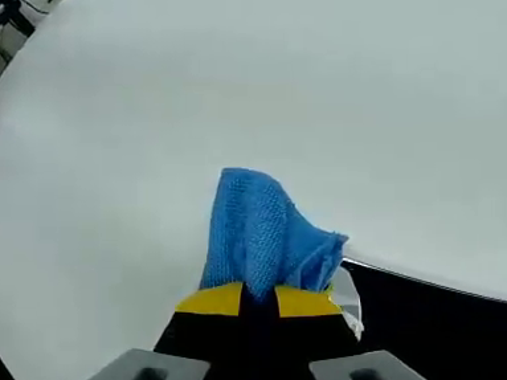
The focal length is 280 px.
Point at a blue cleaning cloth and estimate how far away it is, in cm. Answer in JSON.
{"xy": [264, 248], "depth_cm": 10.8}
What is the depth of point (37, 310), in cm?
15.7
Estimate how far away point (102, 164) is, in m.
0.20
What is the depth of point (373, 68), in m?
0.18
